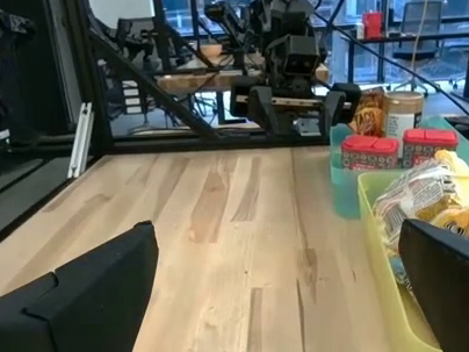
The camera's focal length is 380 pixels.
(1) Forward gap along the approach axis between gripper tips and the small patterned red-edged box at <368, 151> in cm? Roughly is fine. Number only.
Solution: 35
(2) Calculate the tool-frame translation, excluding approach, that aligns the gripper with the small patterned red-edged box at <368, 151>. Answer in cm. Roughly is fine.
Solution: right by 13, down by 8
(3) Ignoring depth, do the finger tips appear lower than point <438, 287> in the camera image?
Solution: no
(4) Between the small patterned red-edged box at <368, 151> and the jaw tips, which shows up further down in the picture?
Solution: the jaw tips
